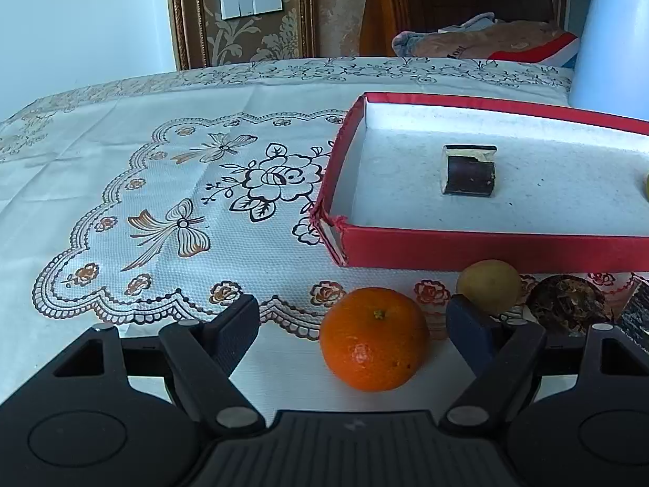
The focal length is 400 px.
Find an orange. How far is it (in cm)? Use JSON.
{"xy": [374, 338], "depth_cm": 13.5}
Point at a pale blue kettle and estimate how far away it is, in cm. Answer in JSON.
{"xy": [636, 31], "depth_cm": 32.8}
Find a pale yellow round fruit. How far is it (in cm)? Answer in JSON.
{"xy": [490, 286], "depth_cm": 16.9}
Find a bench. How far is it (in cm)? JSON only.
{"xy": [95, 183], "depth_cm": 28.6}
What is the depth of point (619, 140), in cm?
32.7
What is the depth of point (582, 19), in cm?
286.9
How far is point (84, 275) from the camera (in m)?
0.20
